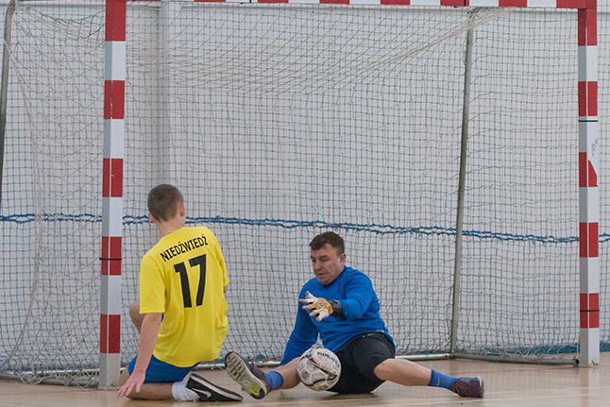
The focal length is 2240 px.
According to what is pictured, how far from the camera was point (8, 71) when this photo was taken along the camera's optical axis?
1915 centimetres

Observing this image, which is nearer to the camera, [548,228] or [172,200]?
[172,200]

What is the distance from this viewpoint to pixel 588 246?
18.3m

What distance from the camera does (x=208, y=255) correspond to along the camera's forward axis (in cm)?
1453

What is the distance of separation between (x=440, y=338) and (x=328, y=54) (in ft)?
9.66

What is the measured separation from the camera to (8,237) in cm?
1942

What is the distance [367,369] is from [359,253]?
7256 mm

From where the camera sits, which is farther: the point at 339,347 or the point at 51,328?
the point at 51,328

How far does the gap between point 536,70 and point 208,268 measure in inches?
370

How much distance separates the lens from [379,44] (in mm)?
21966

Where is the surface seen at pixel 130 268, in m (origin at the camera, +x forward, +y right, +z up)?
(20.13, -1.57, -0.59)

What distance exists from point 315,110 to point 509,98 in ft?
8.22

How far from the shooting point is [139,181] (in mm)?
20275

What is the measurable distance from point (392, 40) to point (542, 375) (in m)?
5.34

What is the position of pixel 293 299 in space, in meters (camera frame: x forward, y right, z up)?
(21.12, -0.11, -0.91)

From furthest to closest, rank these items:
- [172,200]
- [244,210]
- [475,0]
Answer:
[244,210]
[475,0]
[172,200]

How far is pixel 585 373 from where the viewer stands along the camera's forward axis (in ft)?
57.5

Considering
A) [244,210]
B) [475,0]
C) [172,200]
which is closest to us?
[172,200]

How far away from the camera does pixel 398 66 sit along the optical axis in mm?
22029

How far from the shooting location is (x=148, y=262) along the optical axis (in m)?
14.1

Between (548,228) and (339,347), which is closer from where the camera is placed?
(339,347)

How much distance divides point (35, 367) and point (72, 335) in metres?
0.40

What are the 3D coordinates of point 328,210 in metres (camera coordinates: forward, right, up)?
(21.64, 0.22, -0.06)
